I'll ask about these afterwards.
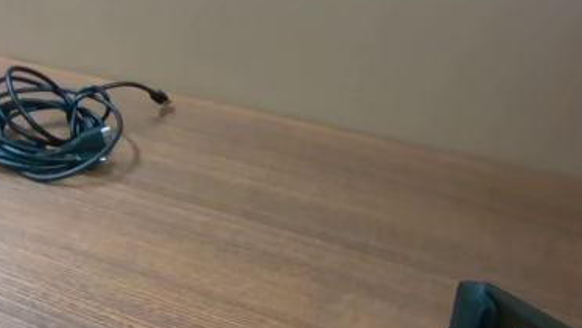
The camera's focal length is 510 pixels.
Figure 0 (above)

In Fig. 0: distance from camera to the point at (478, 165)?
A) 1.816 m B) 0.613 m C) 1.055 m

B

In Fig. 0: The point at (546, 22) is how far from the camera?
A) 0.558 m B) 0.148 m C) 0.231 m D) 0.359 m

A

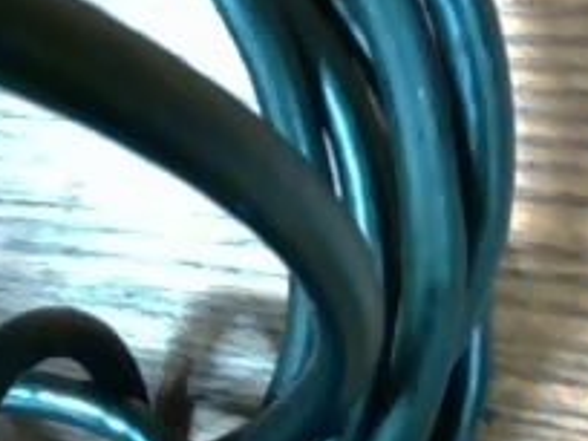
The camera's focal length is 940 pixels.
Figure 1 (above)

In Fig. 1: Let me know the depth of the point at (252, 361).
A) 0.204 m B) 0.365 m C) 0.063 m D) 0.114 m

D

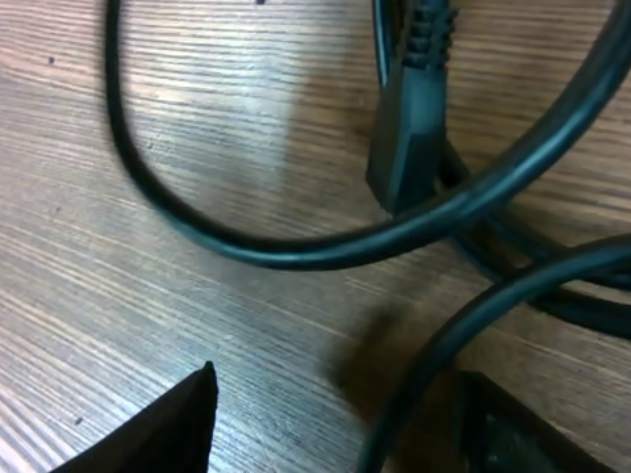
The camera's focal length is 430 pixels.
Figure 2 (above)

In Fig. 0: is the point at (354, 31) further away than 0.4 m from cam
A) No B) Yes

B

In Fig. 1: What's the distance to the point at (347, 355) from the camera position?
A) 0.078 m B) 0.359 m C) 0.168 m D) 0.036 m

A

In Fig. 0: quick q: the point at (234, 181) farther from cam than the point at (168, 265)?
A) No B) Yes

B

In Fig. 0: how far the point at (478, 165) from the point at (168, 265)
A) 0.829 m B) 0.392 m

B

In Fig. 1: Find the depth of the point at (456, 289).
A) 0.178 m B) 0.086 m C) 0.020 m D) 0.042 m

B

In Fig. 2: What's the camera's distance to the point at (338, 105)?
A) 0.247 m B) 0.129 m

B

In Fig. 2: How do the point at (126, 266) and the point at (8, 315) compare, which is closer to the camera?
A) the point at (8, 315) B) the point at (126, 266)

B

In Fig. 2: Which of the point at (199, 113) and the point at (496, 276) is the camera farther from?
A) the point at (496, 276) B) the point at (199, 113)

B

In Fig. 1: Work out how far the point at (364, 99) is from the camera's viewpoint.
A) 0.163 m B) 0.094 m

B

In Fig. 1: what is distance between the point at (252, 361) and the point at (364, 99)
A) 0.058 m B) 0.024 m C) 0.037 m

C

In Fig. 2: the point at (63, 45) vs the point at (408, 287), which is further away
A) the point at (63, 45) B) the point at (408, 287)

A

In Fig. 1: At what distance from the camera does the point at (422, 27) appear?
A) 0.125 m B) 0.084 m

B

